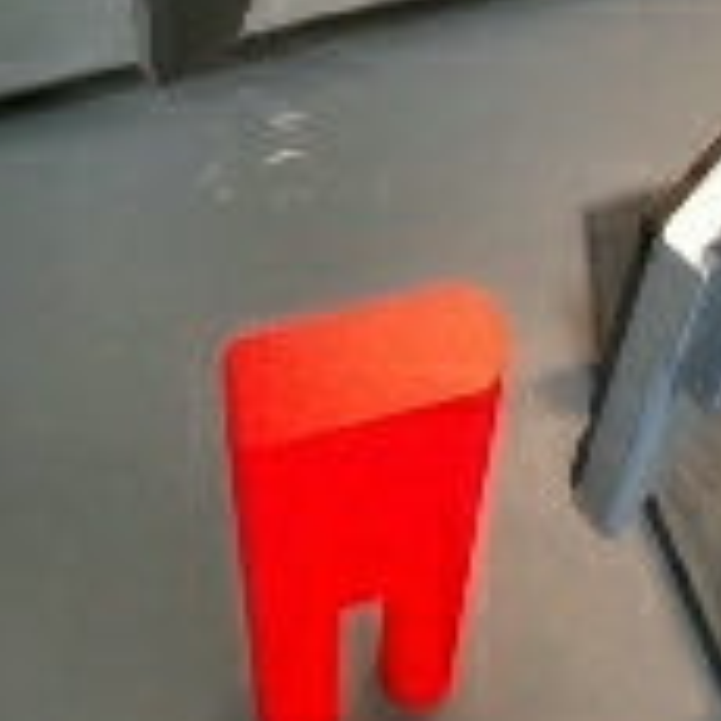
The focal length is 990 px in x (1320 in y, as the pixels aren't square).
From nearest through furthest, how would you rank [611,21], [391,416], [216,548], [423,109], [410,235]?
1. [391,416]
2. [216,548]
3. [410,235]
4. [423,109]
5. [611,21]

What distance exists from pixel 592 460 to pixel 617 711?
0.142 meters

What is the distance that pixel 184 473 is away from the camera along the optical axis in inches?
11.26

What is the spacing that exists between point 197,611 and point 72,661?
3.5 centimetres

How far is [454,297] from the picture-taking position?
0.610 feet

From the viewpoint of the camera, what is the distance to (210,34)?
0.509ft

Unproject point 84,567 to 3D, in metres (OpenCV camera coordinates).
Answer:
(-0.077, 0.043, 0.270)

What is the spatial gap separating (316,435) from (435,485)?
3.1 cm

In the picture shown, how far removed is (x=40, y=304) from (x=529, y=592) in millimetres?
168

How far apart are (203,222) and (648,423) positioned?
0.238 m

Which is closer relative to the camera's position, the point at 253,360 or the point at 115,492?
the point at 253,360

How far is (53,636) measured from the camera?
25.9 centimetres

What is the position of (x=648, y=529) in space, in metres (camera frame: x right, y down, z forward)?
(0.082, 0.036, 0.282)

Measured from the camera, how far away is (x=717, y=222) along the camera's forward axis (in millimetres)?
103

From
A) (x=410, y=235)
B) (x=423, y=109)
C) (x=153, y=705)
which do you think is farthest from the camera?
(x=423, y=109)

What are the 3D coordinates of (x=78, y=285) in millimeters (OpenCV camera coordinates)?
(-93, -18, 320)

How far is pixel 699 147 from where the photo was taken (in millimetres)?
359

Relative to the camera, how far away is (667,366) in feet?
0.368

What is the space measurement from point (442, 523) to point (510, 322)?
12.6 centimetres

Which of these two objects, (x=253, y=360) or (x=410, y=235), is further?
(x=410, y=235)

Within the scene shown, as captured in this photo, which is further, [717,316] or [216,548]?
[216,548]

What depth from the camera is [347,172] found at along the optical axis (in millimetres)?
348

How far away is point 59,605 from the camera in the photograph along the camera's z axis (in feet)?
0.865
